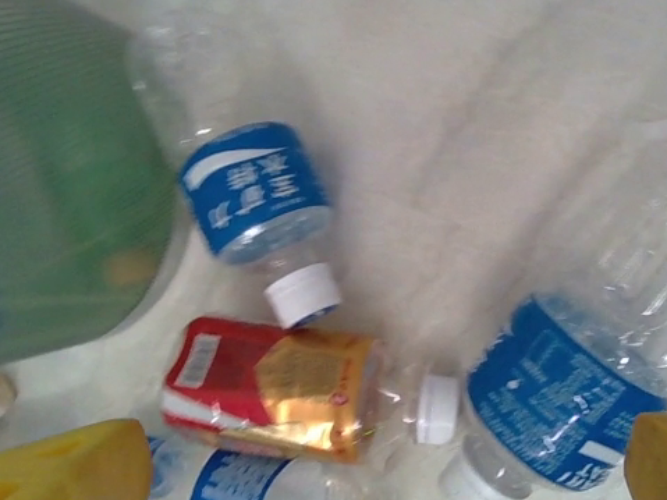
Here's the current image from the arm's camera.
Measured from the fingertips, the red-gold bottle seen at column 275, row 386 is 15.2cm away.
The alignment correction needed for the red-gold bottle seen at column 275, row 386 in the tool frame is 4.6cm left and 8.7cm down.
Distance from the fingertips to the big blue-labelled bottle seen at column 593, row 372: 11.0cm.
